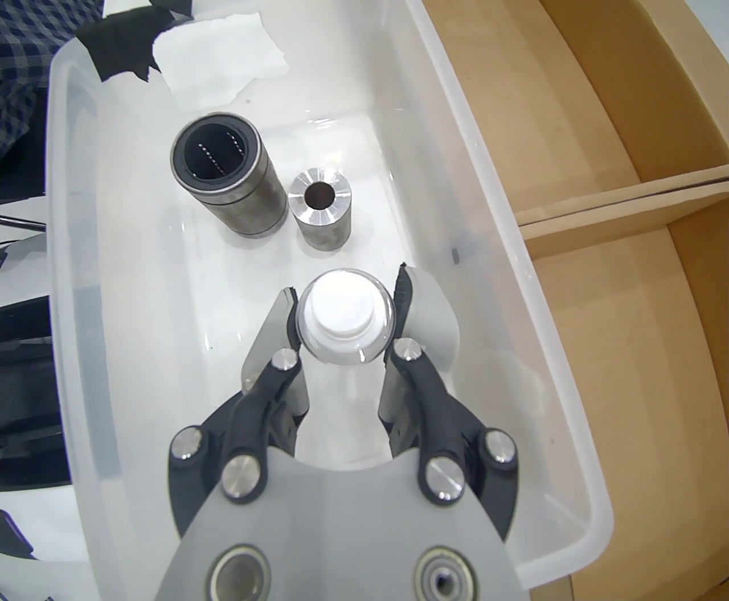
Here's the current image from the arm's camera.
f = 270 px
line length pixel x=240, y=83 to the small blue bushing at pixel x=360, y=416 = not in frame
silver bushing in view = YES
